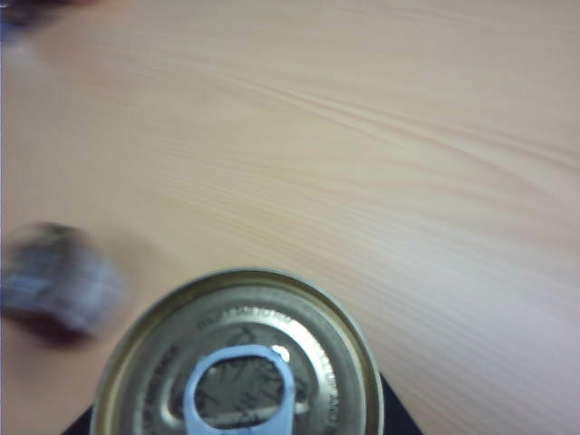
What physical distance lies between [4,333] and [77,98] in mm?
311

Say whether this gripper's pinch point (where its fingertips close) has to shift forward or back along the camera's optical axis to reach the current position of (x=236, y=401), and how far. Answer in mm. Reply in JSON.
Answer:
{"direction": "back", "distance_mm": 18}

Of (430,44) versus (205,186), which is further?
(430,44)

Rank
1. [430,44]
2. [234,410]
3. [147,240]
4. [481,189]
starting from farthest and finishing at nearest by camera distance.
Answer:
[430,44], [147,240], [481,189], [234,410]

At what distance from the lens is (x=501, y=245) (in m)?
0.187

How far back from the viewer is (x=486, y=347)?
160 mm

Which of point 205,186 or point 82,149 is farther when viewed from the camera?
point 82,149

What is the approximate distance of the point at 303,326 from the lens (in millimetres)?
86

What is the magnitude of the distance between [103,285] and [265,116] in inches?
6.79

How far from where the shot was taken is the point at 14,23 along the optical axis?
26.79 inches

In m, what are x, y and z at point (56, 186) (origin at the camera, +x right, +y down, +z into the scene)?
(-0.198, -0.025, 0.344)

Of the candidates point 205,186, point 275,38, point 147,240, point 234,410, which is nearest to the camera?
point 234,410

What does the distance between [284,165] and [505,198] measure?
133 mm

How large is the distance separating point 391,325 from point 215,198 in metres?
0.145

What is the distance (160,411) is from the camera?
7.9cm

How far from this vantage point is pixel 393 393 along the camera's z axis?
0.087 meters

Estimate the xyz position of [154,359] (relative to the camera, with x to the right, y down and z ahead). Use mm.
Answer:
(-28, 29, 84)

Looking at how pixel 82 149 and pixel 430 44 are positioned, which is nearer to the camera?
pixel 430 44

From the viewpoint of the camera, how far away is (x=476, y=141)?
235mm

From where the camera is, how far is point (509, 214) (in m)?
0.196

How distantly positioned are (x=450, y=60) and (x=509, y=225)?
0.158 meters

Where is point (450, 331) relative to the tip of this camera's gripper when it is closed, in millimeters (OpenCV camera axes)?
(72, 9, 72)

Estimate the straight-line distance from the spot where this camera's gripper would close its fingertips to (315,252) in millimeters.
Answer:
122

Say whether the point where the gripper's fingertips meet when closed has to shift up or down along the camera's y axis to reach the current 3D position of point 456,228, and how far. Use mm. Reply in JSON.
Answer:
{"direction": "up", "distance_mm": 31}

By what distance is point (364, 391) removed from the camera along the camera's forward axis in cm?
8.0

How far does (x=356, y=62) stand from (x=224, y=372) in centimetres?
30.5

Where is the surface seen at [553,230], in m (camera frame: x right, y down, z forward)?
(0.115, 0.006, 0.184)
